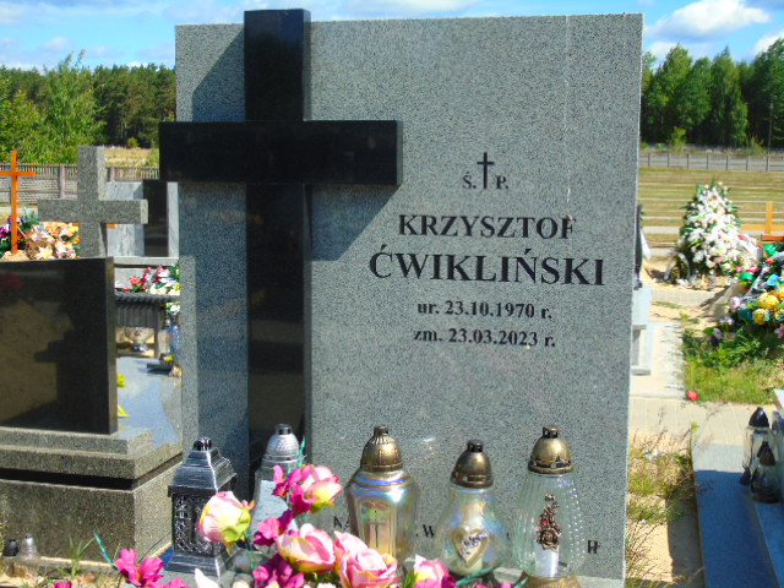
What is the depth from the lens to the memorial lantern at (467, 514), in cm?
197.9
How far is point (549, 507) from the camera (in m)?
1.88
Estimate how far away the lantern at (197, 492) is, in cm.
206.7
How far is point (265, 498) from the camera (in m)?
1.99
